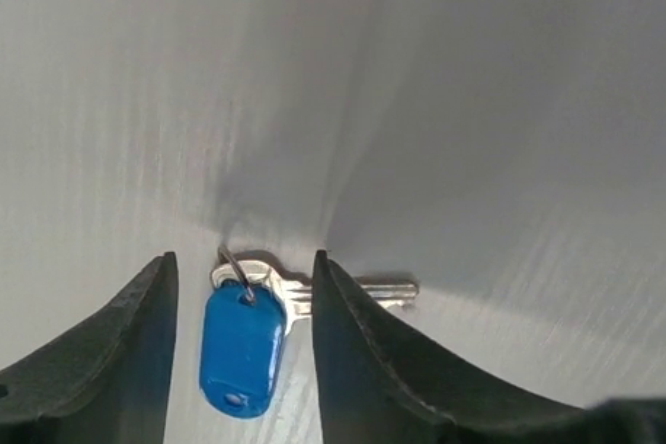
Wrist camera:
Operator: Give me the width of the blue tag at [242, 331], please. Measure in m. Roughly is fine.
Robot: I'd put it at 0.02 metres.
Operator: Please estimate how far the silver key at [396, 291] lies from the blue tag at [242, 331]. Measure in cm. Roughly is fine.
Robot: They're about 4 centimetres apart.
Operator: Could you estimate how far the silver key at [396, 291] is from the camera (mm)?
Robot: Its depth is about 154 millimetres.
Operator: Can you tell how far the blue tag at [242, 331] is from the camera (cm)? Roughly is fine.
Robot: Somewhere near 17 centimetres.
